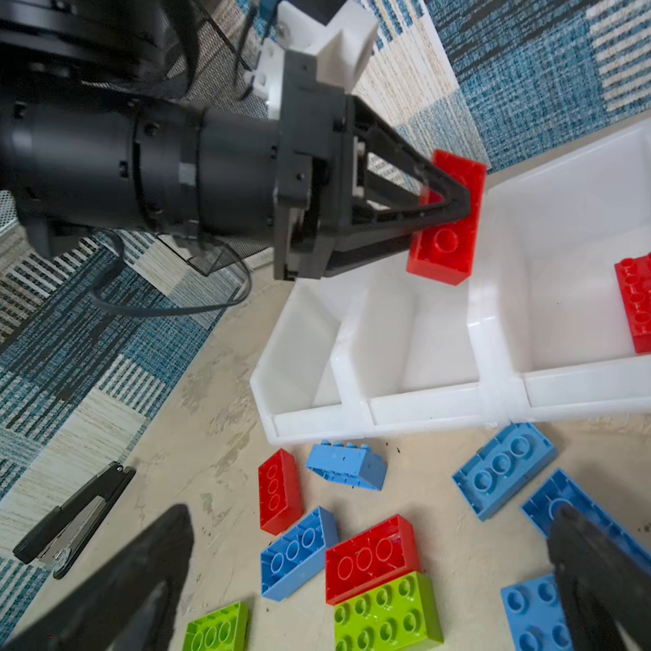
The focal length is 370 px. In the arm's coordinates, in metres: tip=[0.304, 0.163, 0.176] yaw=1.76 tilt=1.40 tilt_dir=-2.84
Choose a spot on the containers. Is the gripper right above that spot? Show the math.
Containers: pixel (618, 385)
Going straight down, the gripper lands: below the picture
Error right in the picture ≈ 0.084 m
Error up in the picture ≈ 0.092 m
Picture right, in the arm's axes = (cos(yaw), sin(yaw)) = (cos(1.76), sin(1.76)) = (-0.188, 0.982)
Picture up, in the arm's axes = (-sin(yaw), cos(yaw)) = (-0.982, -0.188)
Move = error right * picture right + error up * picture up = 0.084 * (-0.188, 0.982) + 0.092 * (-0.982, -0.188) = (-0.106, 0.065) m
New position = tip + move = (0.304, 0.163) + (-0.106, 0.065) = (0.198, 0.228) m
Distance to move = sqrt((-0.106)^2 + 0.065^2) = 0.124 m
Lined up (within 0.02 m)? 0.124 >= 0.02, so no
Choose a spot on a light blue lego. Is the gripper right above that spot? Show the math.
Light blue lego: pixel (569, 487)
Going straight down, the gripper lands: below the picture
Error right in the picture ≈ 0.038 m
Error up in the picture ≈ 0.063 m
Picture right, in the arm's axes = (cos(yaw), sin(yaw)) = (cos(1.76), sin(1.76)) = (-0.188, 0.982)
Picture up, in the arm's axes = (-sin(yaw), cos(yaw)) = (-0.982, -0.188)
Move = error right * picture right + error up * picture up = 0.038 * (-0.188, 0.982) + 0.063 * (-0.982, -0.188) = (-0.069, 0.025) m
New position = tip + move = (0.304, 0.163) + (-0.069, 0.025) = (0.235, 0.188) m
Distance to move = sqrt((-0.069)^2 + 0.025^2) = 0.073 m
Lined up (within 0.02 m)? 0.073 >= 0.02, so no
